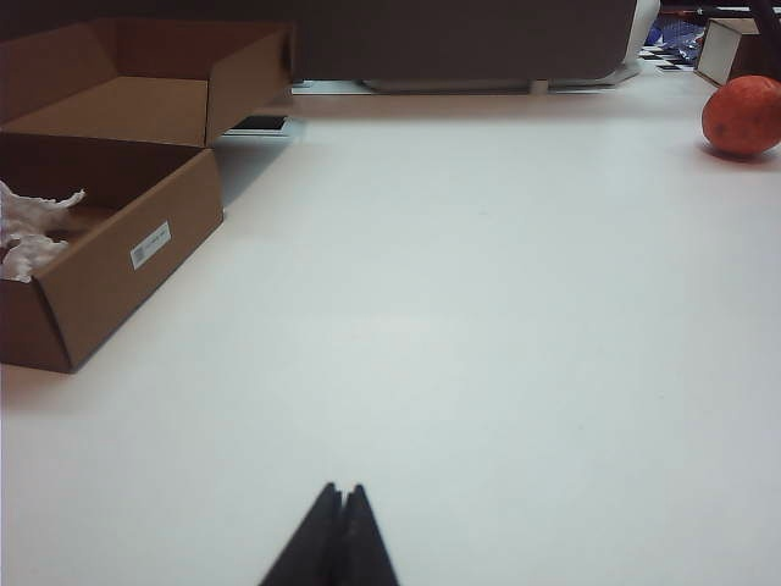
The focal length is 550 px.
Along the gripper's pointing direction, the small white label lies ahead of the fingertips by 0.260 m.
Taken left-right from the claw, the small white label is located 0.153 m to the left.
